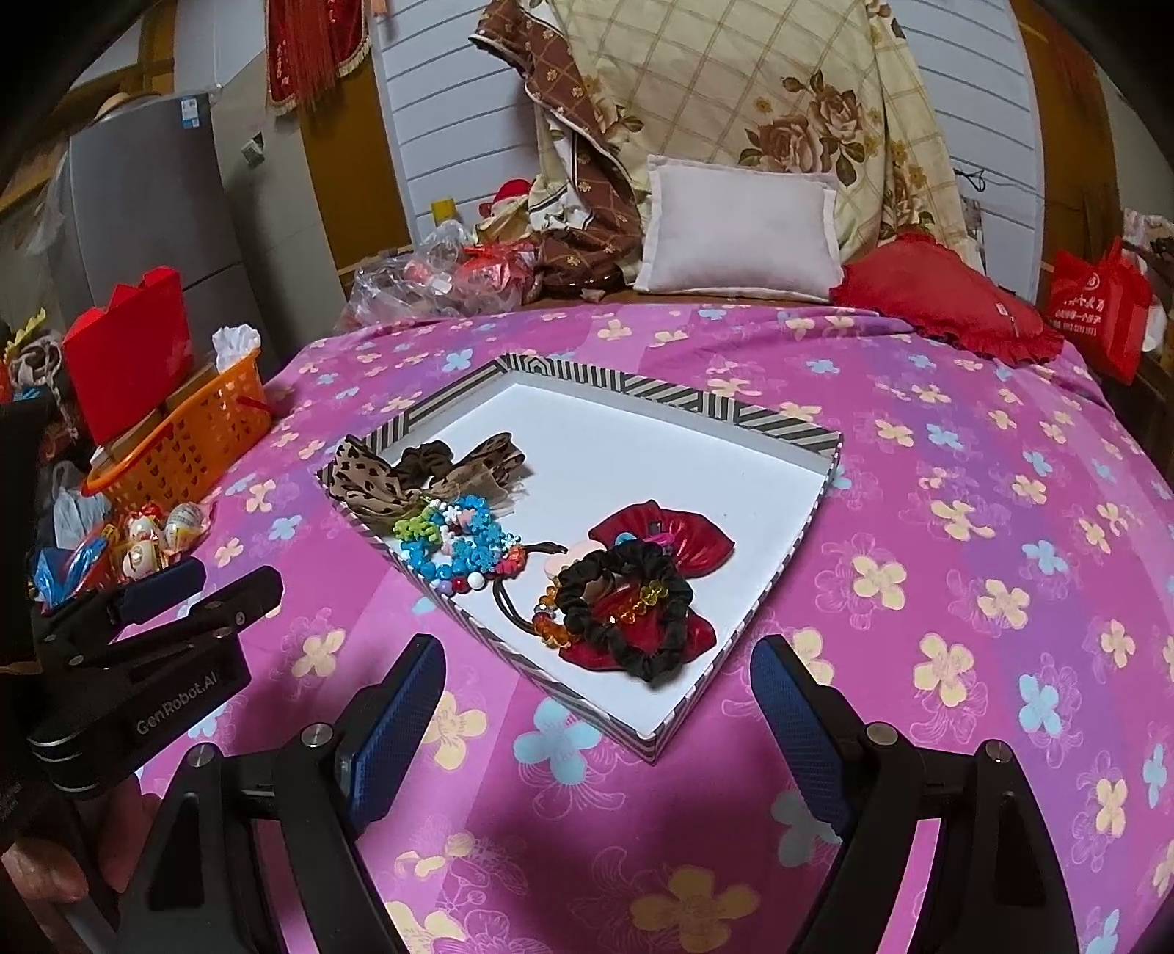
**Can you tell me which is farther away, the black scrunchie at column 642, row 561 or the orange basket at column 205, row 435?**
The orange basket.

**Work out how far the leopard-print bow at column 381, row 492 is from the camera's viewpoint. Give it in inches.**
Approximately 11 in.

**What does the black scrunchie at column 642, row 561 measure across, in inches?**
Approximately 2 in.

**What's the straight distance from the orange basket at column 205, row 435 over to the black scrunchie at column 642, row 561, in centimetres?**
Approximately 58 cm.

